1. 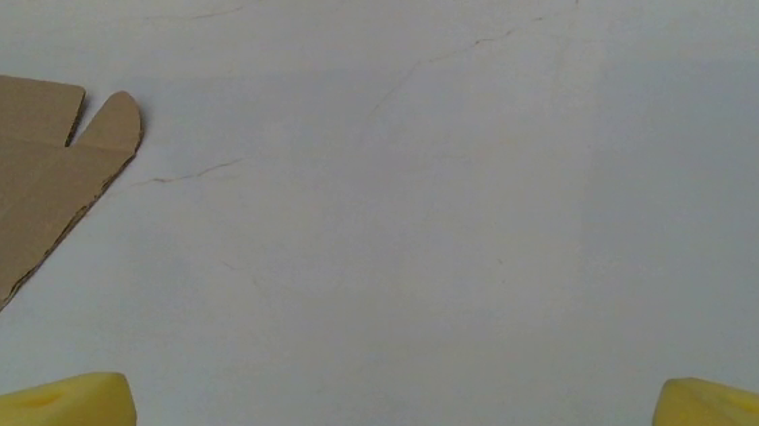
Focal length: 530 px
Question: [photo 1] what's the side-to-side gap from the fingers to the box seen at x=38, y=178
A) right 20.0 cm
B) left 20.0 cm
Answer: B) left 20.0 cm

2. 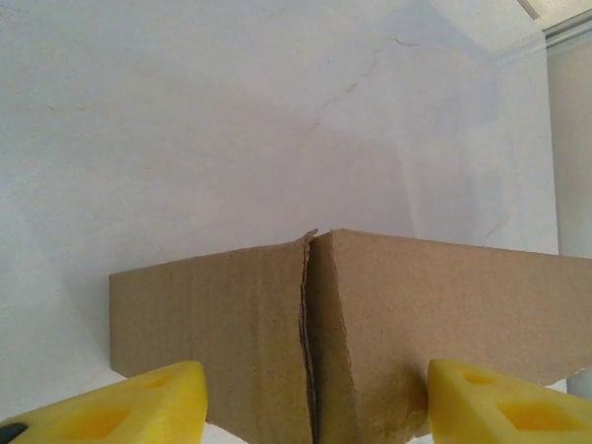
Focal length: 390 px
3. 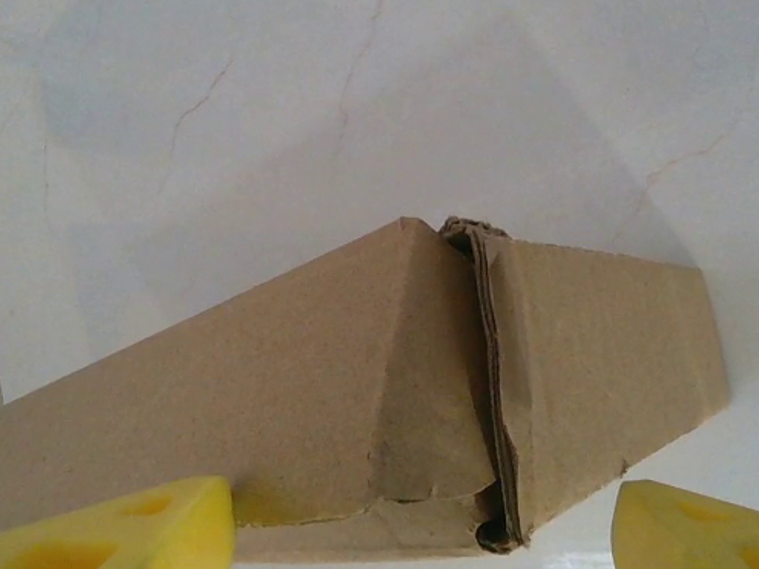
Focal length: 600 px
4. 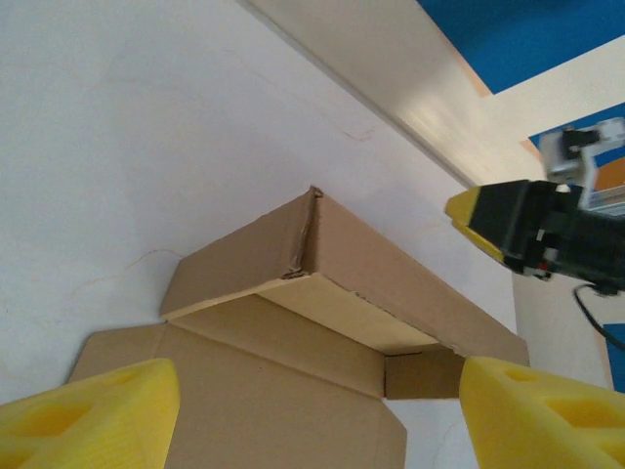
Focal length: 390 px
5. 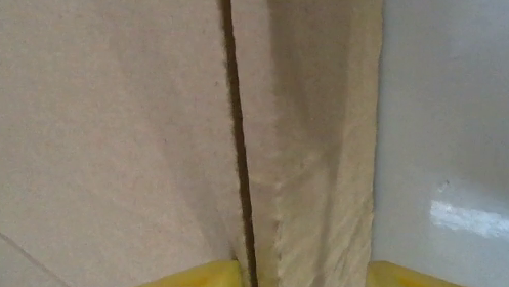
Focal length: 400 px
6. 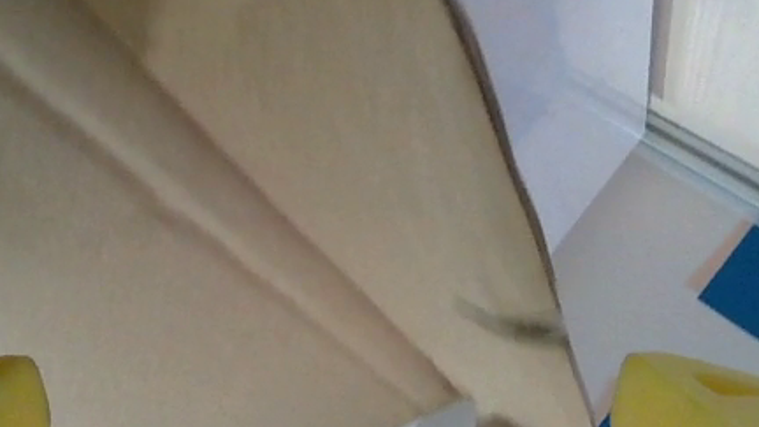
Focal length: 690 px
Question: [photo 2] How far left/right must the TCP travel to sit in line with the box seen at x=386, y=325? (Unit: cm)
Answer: Right 1.7 cm

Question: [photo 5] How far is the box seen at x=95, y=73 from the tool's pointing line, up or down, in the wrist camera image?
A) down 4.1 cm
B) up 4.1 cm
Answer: B) up 4.1 cm

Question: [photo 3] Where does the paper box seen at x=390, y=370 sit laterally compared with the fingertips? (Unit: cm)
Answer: Left 0.6 cm

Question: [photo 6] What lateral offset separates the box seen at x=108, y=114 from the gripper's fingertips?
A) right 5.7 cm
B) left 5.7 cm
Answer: B) left 5.7 cm

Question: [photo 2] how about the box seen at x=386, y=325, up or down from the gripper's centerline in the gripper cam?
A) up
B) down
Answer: A) up

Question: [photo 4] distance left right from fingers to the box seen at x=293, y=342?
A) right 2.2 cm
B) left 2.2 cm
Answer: B) left 2.2 cm

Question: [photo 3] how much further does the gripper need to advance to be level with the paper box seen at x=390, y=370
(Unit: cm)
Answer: 1.1 cm

